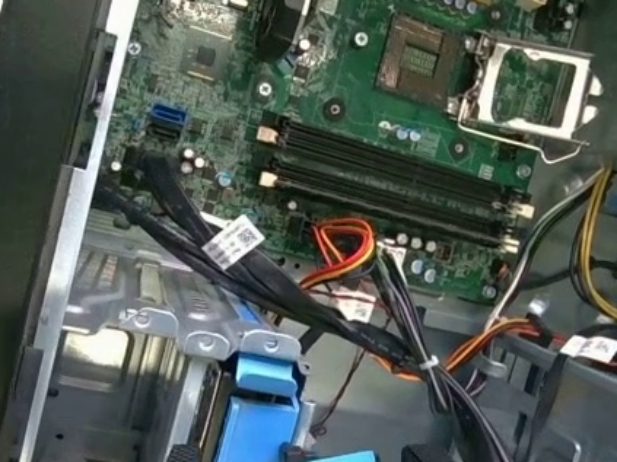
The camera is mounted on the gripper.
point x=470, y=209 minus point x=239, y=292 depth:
4in
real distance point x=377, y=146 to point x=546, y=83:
4in
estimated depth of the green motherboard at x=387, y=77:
12in
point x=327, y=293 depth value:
10in
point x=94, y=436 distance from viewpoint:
12in
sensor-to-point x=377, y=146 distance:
12in
